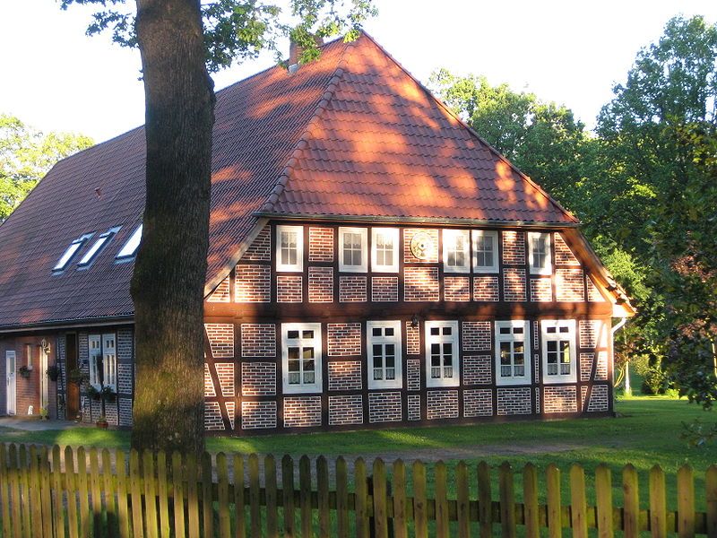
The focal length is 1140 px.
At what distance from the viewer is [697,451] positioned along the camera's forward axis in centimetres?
1975

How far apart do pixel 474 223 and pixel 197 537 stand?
65.6 feet

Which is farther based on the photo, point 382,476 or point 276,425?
point 276,425

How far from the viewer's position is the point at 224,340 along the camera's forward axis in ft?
80.7

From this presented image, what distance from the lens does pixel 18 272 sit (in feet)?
118

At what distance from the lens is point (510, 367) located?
2788 centimetres

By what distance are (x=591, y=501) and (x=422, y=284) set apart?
1445 cm

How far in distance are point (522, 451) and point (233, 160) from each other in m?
12.4

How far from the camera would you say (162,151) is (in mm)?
9570

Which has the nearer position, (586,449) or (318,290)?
(586,449)

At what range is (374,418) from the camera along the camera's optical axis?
2609 cm

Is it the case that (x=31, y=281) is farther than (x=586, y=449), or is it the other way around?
(x=31, y=281)

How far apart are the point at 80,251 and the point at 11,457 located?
23.9 metres

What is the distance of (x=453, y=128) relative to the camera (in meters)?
29.4

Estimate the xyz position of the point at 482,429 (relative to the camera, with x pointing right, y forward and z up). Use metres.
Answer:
(2.79, 25.67, -3.60)

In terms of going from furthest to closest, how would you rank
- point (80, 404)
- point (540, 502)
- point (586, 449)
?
point (80, 404) > point (586, 449) > point (540, 502)

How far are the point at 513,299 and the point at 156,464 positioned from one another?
20.5 metres

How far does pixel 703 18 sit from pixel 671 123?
1622 inches

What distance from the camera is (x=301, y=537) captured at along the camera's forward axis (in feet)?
24.4

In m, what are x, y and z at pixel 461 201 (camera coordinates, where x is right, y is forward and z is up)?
(2.47, 27.47, 1.63)

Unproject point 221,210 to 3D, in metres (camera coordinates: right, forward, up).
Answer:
(-3.18, 26.53, 1.36)

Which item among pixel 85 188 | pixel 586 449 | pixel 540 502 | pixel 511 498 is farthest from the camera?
pixel 85 188

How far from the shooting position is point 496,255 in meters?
27.9
